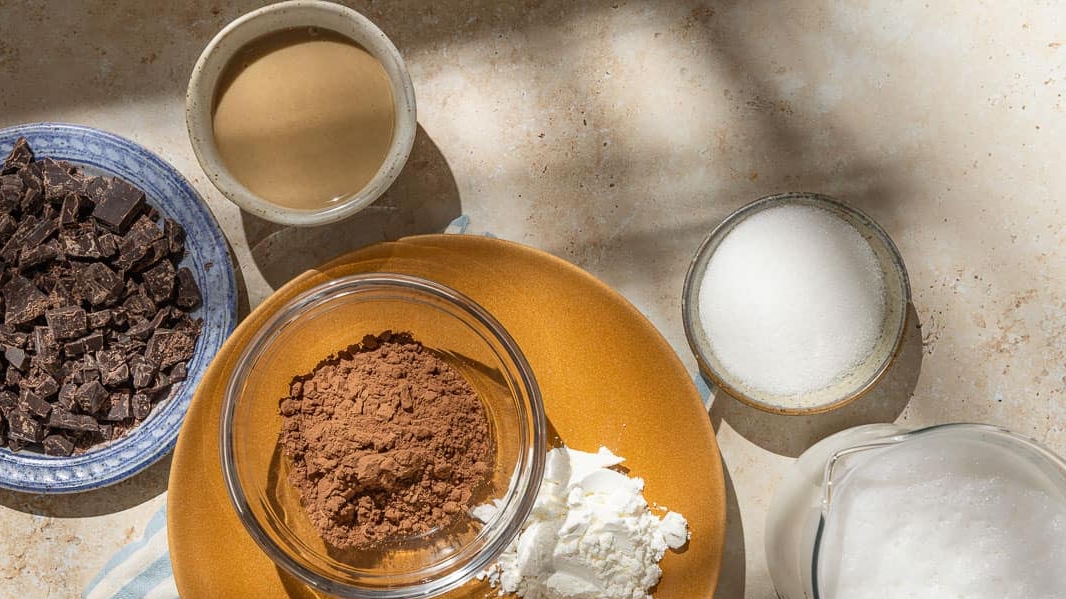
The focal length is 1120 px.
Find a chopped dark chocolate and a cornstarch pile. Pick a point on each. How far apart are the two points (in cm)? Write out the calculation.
Chopped dark chocolate: at (52, 307), depth ≈ 45.8 cm
Cornstarch pile: at (586, 551), depth ≈ 43.0 cm
Gap across the image ≈ 23.5 cm
Depth gap = 45.8 - 43.0 = 2.8 cm
Total distance = sqrt(gap across the image^2 + depth gap^2) = sqrt(23.5^2 + 2.8^2) = 23.7 cm
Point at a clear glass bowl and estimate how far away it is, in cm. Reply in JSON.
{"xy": [333, 335], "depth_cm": 44.6}
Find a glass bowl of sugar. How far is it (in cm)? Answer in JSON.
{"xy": [796, 305], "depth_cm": 44.8}
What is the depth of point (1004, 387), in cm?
47.8
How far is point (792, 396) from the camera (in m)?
0.452
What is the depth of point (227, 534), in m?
0.439
